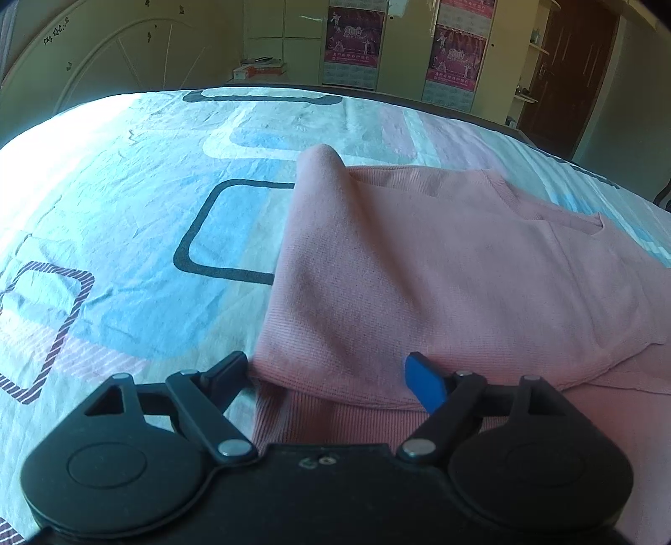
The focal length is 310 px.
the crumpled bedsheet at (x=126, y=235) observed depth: 199 millimeters
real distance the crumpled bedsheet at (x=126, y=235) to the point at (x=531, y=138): 3350 millimeters
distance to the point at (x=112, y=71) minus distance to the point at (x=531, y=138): -1676 millimeters
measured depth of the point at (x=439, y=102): 1944 millimeters
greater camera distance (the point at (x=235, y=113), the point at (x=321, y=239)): the point at (x=235, y=113)
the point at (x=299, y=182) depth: 215 millimeters
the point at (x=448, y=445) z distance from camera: 61 millimeters
